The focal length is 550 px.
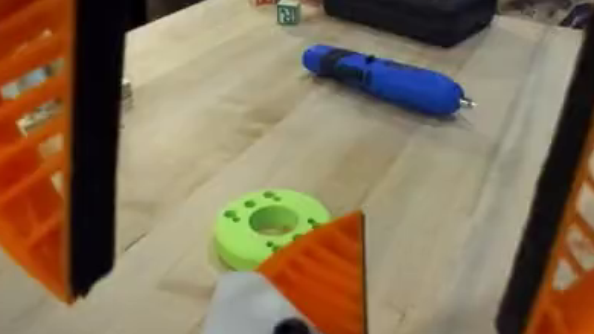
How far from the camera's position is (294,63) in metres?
0.741

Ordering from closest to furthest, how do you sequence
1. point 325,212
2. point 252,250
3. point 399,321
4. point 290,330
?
point 290,330, point 399,321, point 252,250, point 325,212

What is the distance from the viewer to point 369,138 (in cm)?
57.1

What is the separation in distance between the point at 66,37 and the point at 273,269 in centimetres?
7.0

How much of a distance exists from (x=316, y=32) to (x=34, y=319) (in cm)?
58.7

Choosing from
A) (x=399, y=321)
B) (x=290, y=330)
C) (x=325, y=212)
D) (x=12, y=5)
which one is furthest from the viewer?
(x=325, y=212)

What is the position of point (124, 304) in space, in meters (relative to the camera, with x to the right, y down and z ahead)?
(-0.114, 0.092, 0.382)

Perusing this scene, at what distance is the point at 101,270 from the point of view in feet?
0.534

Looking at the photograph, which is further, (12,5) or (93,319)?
(93,319)

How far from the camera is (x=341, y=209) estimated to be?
46.7cm

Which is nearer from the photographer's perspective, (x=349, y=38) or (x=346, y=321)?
(x=346, y=321)

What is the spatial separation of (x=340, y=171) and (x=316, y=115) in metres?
0.115

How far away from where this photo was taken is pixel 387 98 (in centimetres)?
62.5

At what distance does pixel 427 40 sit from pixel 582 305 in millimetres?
701

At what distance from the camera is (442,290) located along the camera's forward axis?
38.4 cm

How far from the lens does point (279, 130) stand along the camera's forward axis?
584mm

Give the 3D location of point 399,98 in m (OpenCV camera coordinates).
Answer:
(0.115, -0.076, 0.612)

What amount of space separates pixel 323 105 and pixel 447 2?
0.909 ft

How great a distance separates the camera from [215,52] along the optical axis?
0.770 meters

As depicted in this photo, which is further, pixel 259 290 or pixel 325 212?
pixel 325 212

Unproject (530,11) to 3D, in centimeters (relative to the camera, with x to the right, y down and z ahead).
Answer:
(66.5, -44.3, 154.2)

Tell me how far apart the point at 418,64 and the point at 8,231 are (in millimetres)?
653

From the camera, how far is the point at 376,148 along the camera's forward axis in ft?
1.813
